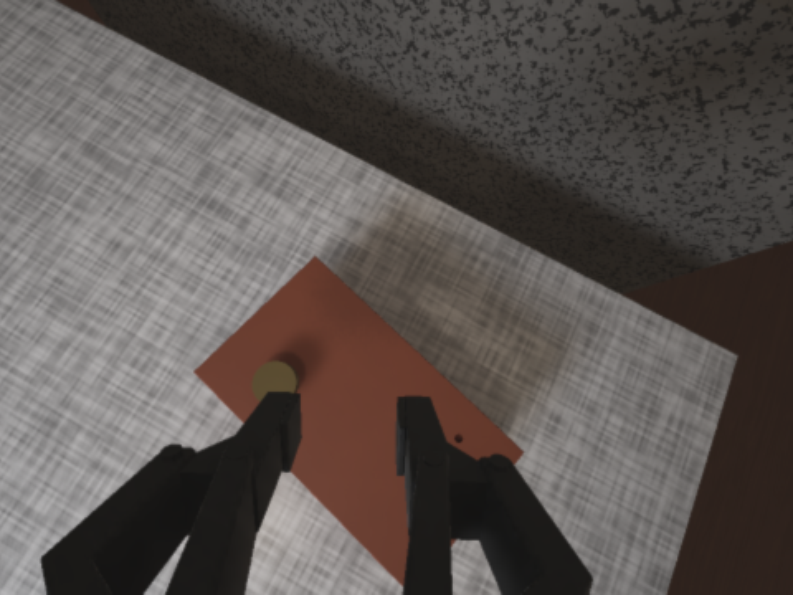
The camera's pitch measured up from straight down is 13°.
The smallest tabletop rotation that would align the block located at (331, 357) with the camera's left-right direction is 43°.
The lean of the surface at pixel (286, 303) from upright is 90°.
